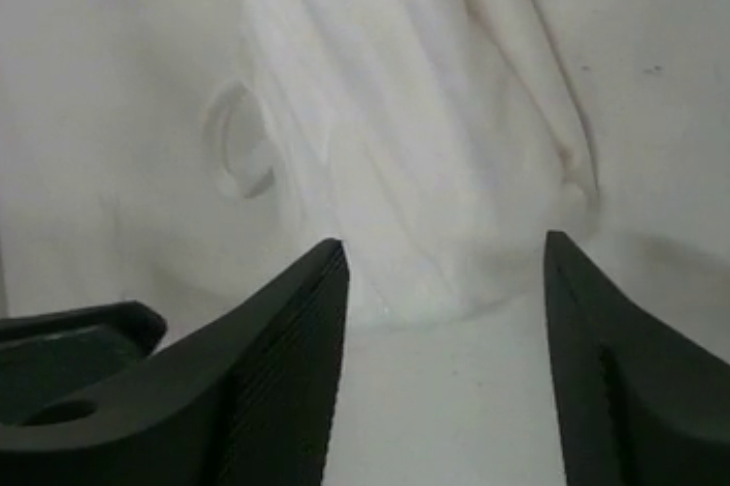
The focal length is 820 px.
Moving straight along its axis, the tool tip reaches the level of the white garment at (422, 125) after 2 inches.
